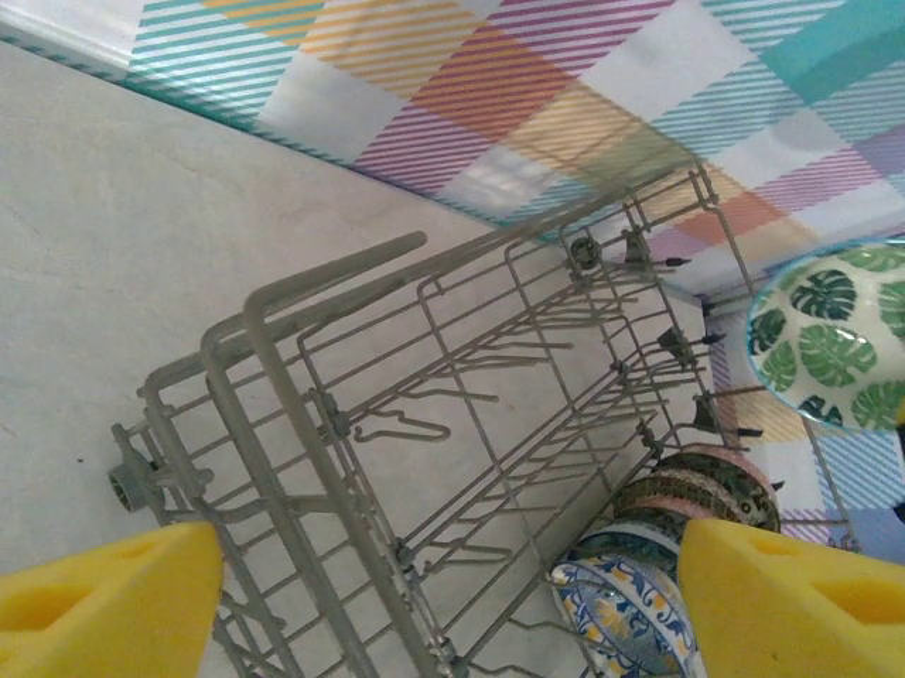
I need the approach-axis distance from the fingertips to the teal-patterned bowl at (827, 318).

24.5 cm

Relative to my fingertips, how far to the side is the teal-patterned bowl at (827, 318)?

Right by 23.8 cm

